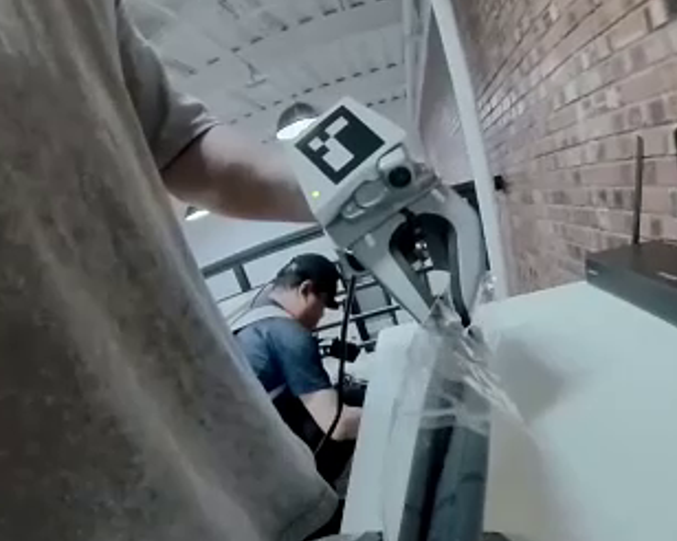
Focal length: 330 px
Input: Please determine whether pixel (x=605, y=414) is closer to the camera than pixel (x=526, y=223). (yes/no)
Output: yes
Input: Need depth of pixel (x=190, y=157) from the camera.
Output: 380 mm
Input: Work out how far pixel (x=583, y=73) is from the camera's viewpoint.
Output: 697 mm
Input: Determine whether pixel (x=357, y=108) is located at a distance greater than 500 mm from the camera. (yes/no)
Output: no
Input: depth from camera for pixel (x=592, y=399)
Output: 199 mm
